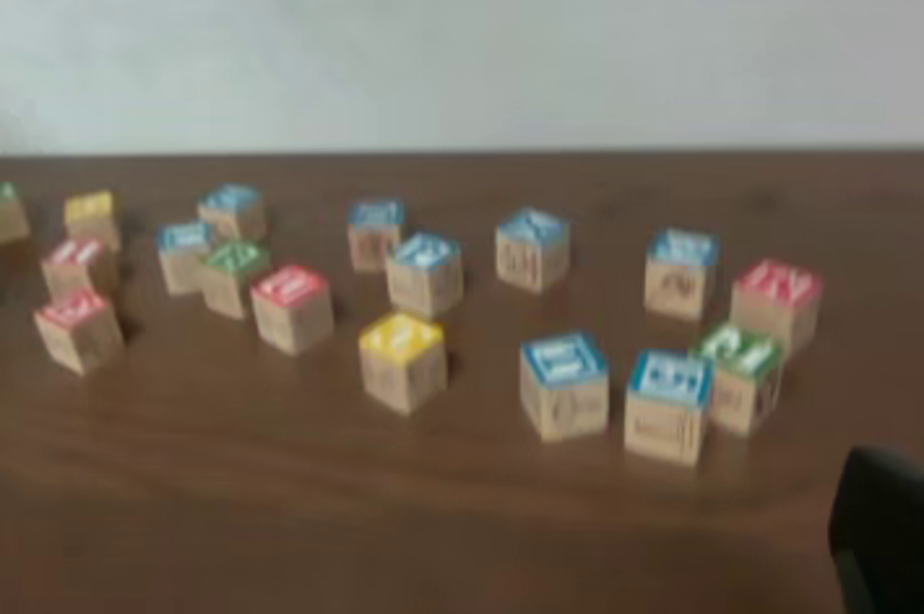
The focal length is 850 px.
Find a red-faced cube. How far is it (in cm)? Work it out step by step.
Position in the image: (287, 297)
Endpoints: (292, 266), (292, 352)
Apparent size = 352 - 266 = 86 px
Actual size ~ 4.5 cm
Distance = focal length * actual size / apparent size = 850 * 4.5 / 86 = 44.5 cm
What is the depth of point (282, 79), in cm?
64.2
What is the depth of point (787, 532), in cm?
30.6
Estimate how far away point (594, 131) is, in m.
0.615
